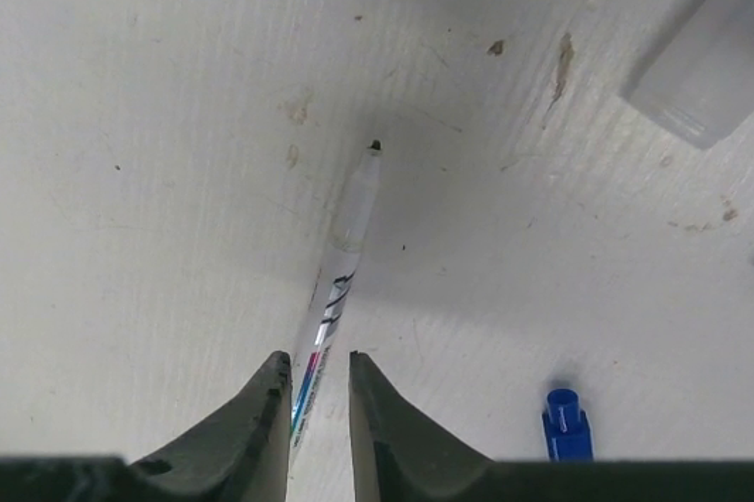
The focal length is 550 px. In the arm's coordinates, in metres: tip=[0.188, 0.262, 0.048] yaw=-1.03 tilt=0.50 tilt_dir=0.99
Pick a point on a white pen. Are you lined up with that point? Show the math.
White pen: at (360, 193)
Where the gripper would land: (344, 315)
Gap right in the image ≈ 0.004 m
Gap up in the image ≈ 0.040 m
Image right, in the arm's axes = (cos(yaw), sin(yaw)) = (cos(-1.03), sin(-1.03)) = (0.515, -0.857)
Image up, in the arm's axes = (-sin(yaw), cos(yaw)) = (0.857, 0.515)
Move = gap right × image right + gap up × image up = 0.004 × (0.515, -0.857) + 0.040 × (0.857, 0.515) = (0.036, 0.017) m
Target = tip + move = (0.188, 0.262) + (0.036, 0.017) = (0.224, 0.279) m
Distance to move = √(0.036² + 0.017²) = 0.040 m
Lined up (within 0.02 m)? 0.040 ≥ 0.02, so no
